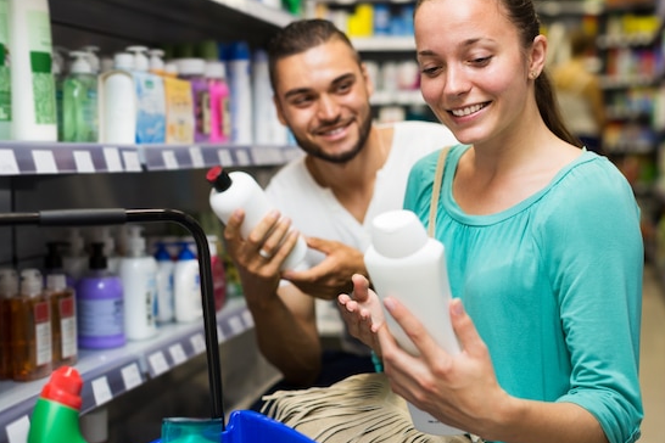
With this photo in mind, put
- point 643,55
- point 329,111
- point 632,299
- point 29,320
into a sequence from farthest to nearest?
point 643,55 → point 329,111 → point 29,320 → point 632,299

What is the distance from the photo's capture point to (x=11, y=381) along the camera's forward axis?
165cm

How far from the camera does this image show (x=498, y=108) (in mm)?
1224

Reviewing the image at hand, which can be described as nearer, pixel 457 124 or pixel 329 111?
pixel 457 124

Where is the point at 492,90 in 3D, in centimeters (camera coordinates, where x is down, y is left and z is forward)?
(-21, -25, 120)

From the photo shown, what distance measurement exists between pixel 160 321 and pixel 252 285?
0.48 m

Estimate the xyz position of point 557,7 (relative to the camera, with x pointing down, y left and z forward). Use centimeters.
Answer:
(-214, -225, 757)

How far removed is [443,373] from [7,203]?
1569 mm

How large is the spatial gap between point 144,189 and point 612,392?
198cm

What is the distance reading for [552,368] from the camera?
1.19 meters

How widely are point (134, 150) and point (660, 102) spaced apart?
6.15 m

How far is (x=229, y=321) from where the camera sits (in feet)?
7.99

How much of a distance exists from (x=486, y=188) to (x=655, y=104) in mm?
6947

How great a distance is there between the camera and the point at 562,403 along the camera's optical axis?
1020mm

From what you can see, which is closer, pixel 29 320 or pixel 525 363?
pixel 525 363

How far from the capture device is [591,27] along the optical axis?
8.21 m

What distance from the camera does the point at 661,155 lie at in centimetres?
751

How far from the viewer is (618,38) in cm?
832

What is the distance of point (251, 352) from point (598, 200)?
2.34 m

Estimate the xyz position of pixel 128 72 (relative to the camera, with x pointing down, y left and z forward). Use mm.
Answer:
(-396, 541, 2011)

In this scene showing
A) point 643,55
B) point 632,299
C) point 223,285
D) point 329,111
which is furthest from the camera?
point 643,55

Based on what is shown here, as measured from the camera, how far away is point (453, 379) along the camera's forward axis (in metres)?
0.88

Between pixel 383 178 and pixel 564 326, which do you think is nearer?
pixel 564 326
